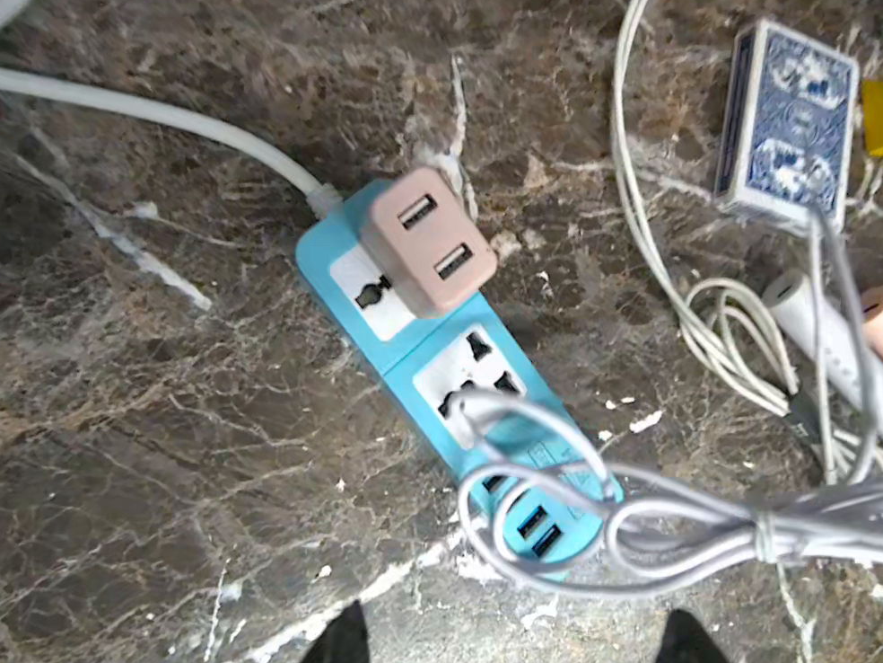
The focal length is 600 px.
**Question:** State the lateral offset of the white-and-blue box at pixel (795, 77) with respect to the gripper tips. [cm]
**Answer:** About 15.0 centimetres right, I think.

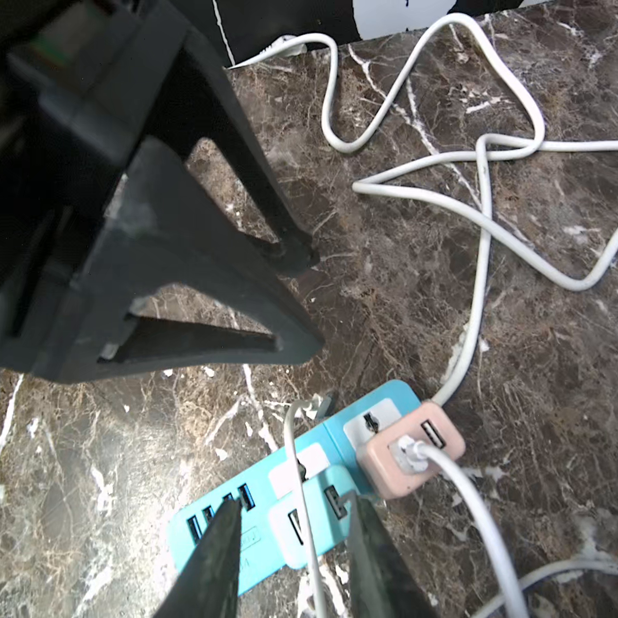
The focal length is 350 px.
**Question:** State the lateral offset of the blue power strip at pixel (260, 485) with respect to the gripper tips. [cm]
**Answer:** About 1.7 centimetres left, I think.

